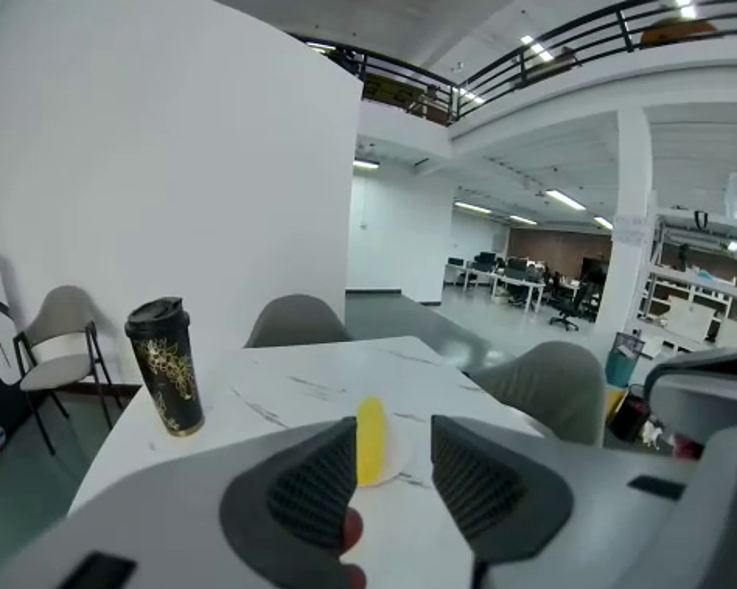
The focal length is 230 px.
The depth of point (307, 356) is 56 cm.
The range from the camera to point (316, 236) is 134 cm.
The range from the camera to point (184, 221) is 109 cm.
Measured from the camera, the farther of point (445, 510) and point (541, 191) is point (541, 191).
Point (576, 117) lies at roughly 129 cm from the camera.
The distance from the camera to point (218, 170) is 109 cm.
